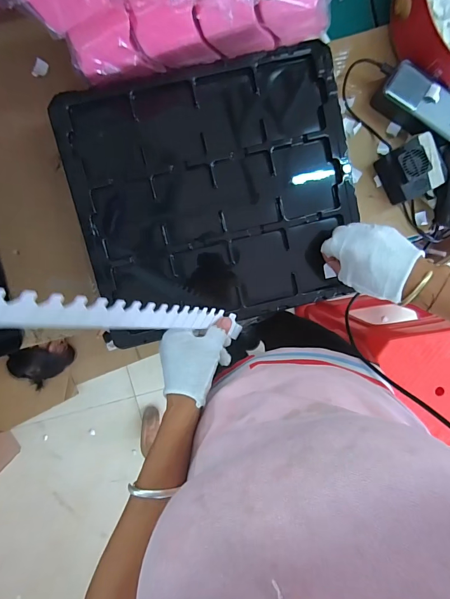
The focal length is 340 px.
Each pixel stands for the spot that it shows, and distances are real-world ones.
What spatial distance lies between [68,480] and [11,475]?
0.640 ft

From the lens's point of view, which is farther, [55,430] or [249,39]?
[55,430]

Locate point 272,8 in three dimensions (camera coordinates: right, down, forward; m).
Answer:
(0.060, -0.367, 0.434)

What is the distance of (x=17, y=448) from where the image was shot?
4.155 feet

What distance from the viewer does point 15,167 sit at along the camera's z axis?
519 mm

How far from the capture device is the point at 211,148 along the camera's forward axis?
458 mm

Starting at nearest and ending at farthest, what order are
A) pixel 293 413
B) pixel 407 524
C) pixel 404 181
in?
pixel 407 524 → pixel 293 413 → pixel 404 181

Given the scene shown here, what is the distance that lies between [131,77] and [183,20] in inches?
3.58

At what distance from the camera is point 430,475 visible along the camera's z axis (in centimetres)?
18.6

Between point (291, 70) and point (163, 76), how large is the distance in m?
0.167

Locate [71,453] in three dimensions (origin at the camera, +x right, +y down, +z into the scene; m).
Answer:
(-0.583, 0.587, 1.310)

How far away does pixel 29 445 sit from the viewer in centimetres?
126.9

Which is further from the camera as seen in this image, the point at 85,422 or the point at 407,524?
the point at 85,422

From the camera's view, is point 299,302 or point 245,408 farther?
point 299,302

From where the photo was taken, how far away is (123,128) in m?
0.449

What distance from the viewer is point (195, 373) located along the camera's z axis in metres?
0.398

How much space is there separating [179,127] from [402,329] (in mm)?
763

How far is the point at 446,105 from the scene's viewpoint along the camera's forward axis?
0.487m

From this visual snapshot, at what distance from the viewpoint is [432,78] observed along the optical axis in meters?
0.488

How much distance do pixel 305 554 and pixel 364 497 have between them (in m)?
0.042

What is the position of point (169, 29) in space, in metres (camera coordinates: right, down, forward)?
(-0.067, -0.327, 0.415)

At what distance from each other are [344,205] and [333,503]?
0.389 m

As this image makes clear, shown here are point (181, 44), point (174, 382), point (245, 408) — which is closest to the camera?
point (245, 408)
